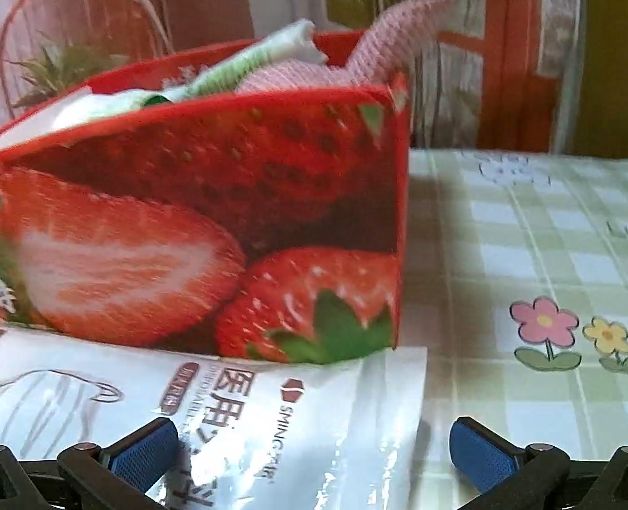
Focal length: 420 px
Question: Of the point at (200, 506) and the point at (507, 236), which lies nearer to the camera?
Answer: the point at (200, 506)

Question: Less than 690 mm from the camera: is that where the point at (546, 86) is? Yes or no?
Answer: yes

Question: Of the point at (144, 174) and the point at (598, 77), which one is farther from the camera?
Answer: the point at (598, 77)

